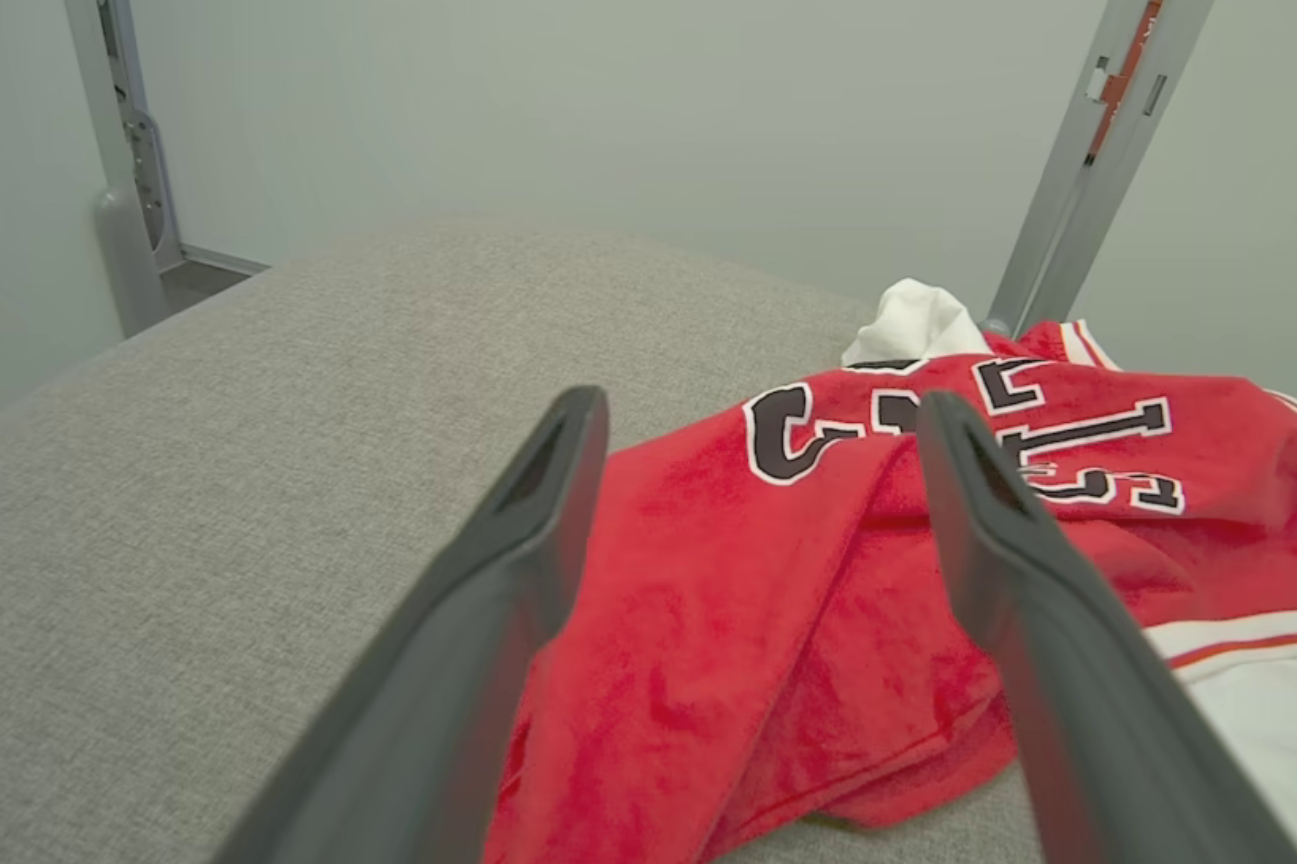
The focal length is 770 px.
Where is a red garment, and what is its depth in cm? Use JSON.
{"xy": [763, 685], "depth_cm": 17.7}
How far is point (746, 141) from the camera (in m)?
0.764
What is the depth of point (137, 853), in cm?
17.3
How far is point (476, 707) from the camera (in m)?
0.068
